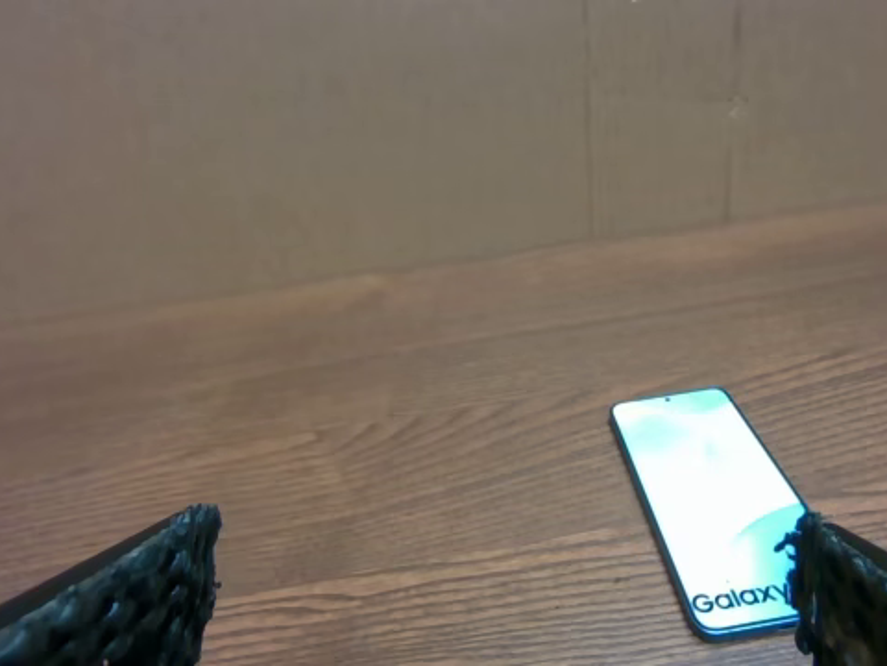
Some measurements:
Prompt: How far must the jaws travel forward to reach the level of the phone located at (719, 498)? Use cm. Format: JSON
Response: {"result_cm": 16.6}

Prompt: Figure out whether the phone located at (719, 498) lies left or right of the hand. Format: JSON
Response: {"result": "right"}

